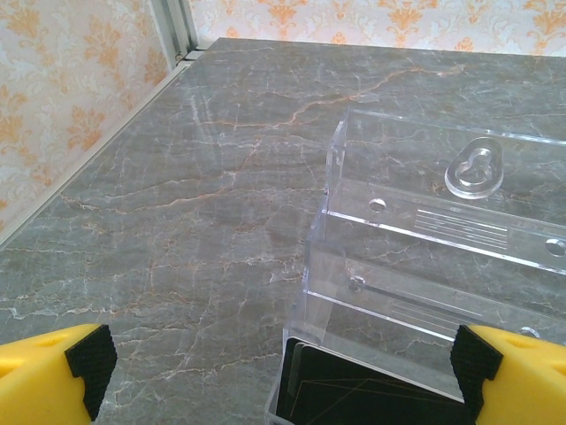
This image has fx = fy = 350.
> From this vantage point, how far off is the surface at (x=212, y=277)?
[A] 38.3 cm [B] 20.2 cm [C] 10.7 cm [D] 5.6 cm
[B] 20.2 cm
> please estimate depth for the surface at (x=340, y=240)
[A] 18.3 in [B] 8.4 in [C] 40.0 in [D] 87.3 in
[B] 8.4 in
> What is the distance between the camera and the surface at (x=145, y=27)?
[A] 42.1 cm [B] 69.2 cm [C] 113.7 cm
[A] 42.1 cm
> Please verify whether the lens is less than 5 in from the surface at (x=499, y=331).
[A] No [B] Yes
[B] Yes
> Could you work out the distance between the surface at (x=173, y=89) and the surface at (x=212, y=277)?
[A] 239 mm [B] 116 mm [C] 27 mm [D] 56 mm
[A] 239 mm
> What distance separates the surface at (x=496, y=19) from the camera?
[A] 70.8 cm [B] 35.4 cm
[B] 35.4 cm
